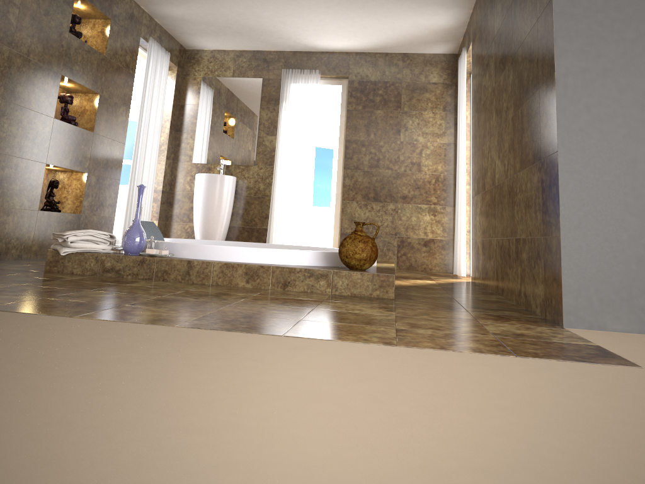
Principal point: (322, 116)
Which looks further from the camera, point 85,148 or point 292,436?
point 85,148

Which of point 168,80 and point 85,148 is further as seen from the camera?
point 168,80

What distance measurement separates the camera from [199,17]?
5.81 meters

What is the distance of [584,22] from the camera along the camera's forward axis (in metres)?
2.44

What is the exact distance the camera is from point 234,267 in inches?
118

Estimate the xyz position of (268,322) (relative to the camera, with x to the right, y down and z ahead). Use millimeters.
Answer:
(-183, 693, 1829)

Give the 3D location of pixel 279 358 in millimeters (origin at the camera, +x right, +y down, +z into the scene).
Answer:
(-105, 588, 1325)

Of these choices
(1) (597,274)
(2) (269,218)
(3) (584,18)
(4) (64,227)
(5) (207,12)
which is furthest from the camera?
(2) (269,218)

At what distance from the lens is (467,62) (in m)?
5.79

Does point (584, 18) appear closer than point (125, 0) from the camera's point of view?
Yes

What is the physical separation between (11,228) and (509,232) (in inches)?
132

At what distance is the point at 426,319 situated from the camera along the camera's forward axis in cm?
215

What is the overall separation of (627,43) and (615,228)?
0.81 metres

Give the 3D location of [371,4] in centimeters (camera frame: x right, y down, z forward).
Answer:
(47, -108, 523)

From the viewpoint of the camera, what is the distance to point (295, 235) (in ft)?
20.1

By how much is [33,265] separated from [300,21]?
11.2 feet

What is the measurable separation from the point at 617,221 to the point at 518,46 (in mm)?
1241

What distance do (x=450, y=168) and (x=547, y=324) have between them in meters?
3.93

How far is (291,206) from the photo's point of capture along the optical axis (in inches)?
245

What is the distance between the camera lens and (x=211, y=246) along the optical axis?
10.4ft

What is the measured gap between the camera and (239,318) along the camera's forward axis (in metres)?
1.88

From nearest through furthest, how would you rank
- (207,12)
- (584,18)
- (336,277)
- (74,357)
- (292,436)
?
(292,436), (74,357), (584,18), (336,277), (207,12)

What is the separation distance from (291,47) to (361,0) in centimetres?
161
